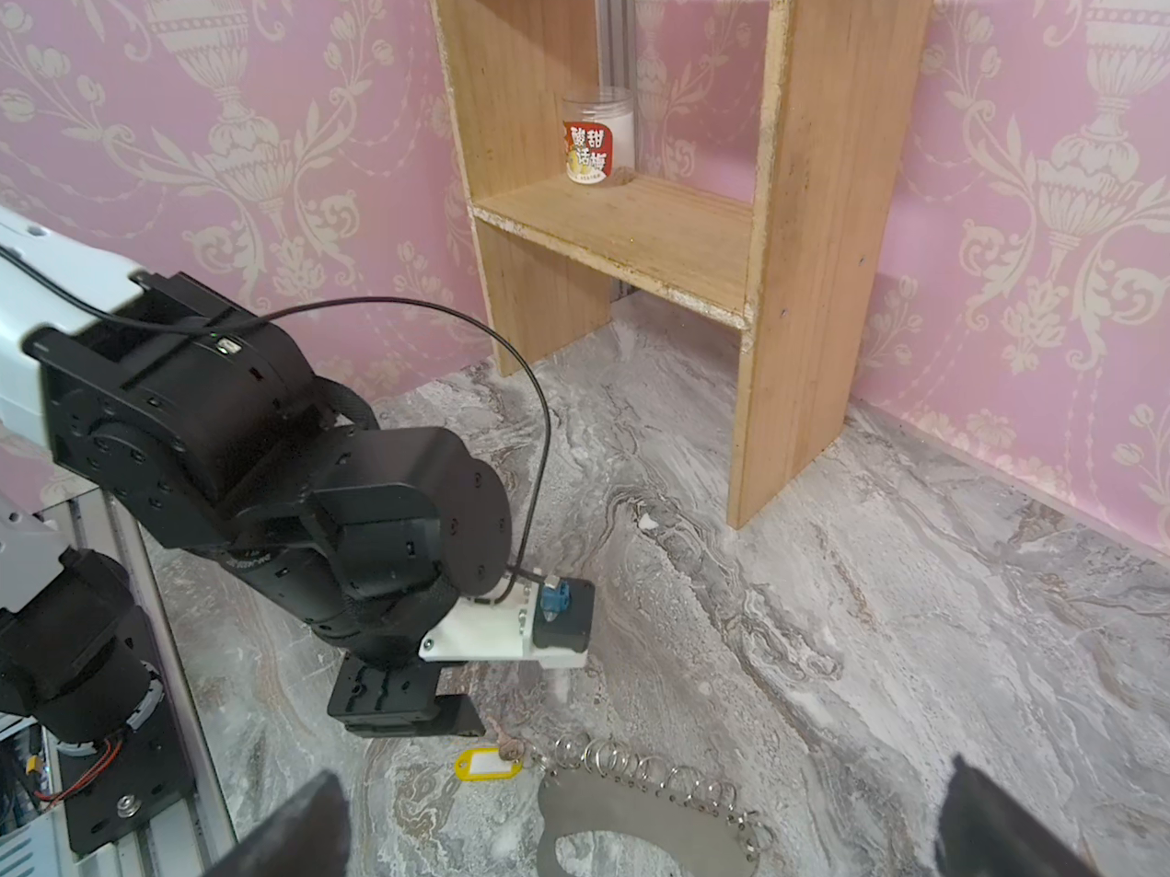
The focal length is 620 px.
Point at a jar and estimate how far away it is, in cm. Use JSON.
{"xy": [602, 109], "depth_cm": 67.4}
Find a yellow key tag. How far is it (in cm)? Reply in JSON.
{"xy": [480, 766], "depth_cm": 44.6}
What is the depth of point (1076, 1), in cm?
48.4
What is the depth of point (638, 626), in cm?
53.1
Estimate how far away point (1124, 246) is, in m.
0.523
